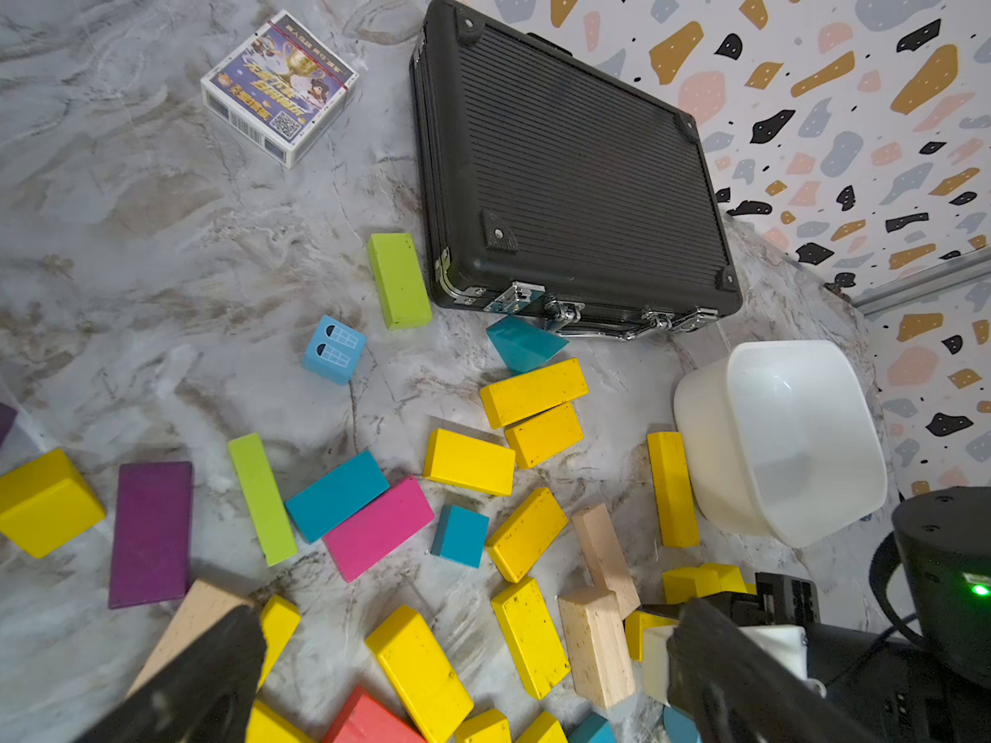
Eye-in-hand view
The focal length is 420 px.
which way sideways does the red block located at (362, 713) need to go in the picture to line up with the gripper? Right
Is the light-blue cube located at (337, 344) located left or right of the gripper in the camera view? Left
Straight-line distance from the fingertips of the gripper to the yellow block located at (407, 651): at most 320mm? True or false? True
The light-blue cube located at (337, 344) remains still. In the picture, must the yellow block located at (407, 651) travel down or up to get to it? Up
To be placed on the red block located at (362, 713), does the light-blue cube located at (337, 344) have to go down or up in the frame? Down
